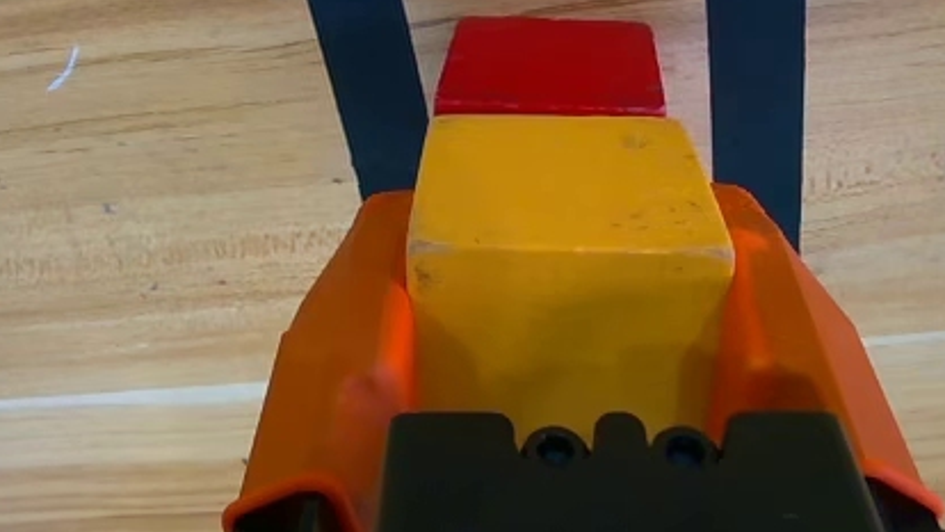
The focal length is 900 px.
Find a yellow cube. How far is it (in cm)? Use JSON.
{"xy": [571, 256], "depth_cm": 11.2}
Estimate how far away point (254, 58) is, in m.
0.195
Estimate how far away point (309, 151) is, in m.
0.207
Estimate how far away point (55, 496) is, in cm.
27.4
